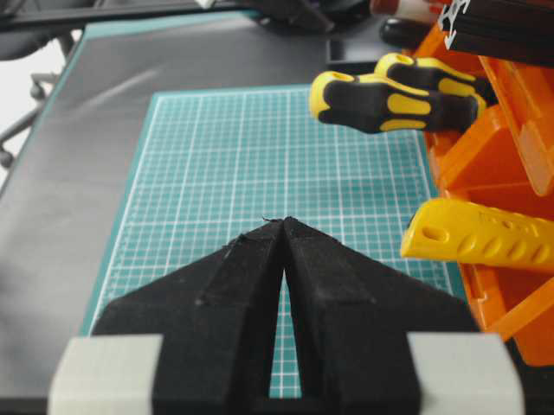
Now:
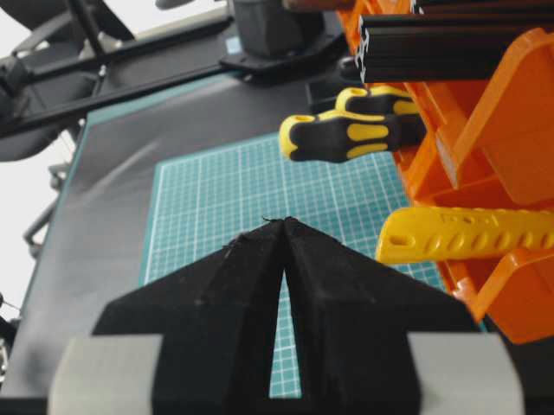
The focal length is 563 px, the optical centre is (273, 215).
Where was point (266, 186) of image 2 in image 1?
[267, 140]
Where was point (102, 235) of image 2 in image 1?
[84, 159]
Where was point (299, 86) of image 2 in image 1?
[319, 40]
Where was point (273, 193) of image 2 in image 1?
[273, 149]
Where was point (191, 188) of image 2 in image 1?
[187, 127]
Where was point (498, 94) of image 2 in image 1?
out of view
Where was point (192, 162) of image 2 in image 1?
[192, 100]
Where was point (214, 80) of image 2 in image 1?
[228, 17]
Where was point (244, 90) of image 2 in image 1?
[259, 33]
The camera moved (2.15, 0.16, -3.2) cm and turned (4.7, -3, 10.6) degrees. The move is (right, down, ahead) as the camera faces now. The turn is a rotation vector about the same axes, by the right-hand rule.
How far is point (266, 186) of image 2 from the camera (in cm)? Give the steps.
Same point in image 1: (267, 140)
Lens distortion: small
With the camera's turn undone = (267, 140) rotated by (-4.7, 3, -10.6) degrees = (287, 186)
Disparity in x = 287 - 266 = 21 px
Pixels from centre = 287 - 273 = 14 px
Depth = (focal length * move right - pixels from centre * move ahead) / disparity = (563 * 2.15 - 14 * (-3.2)) / 21 = (1210.45 - (-44.8)) / 21 = 1255.25 / 21 = 59.8 cm
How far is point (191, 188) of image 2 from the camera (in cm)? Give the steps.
Same point in image 1: (187, 127)
Lens distortion: small
With the camera's turn undone = (187, 127) rotated by (-4.7, 3, -10.6) degrees = (207, 188)
Disparity in x = 207 - 191 = 16 px
Pixels from centre = 207 - 273 = -66 px
Depth = (focal length * move right - pixels from centre * move ahead) / disparity = (563 * 2.15 - (-66) * (-3.2)) / 16 = (1210.45 - 211.2) / 16 = 999.25 / 16 = 62.5 cm
